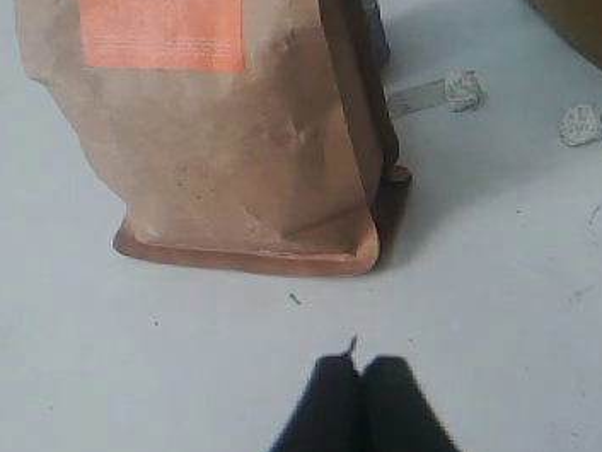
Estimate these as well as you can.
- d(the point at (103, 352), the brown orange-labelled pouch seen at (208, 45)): 134 mm
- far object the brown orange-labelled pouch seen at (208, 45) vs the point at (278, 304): The point at (278, 304)
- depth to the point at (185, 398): 300 mm
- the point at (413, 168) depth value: 369 mm
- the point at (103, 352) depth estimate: 326 mm
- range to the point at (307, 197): 289 mm
